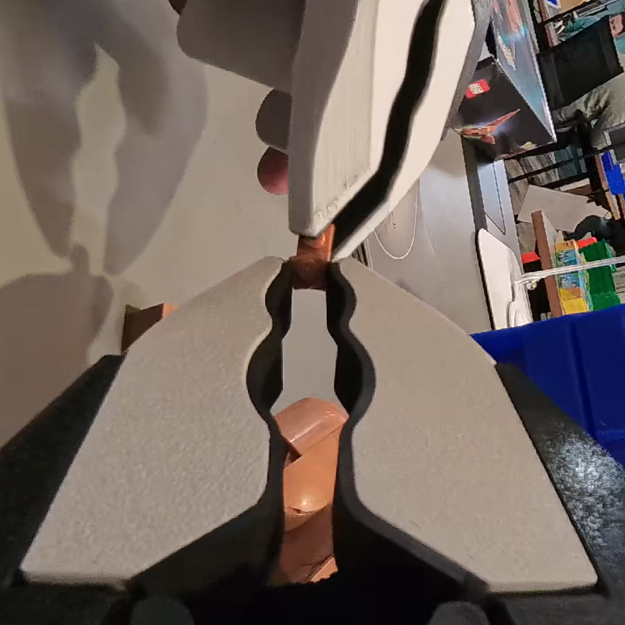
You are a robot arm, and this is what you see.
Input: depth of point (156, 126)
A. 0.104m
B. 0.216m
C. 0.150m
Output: B
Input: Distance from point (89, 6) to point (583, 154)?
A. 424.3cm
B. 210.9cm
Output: A
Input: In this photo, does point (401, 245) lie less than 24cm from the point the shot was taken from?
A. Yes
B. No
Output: B
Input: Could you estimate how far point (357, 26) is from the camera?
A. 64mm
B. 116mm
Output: B
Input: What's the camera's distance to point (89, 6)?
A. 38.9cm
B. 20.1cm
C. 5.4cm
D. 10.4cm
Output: B
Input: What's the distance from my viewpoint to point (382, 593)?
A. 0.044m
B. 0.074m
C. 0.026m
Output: B
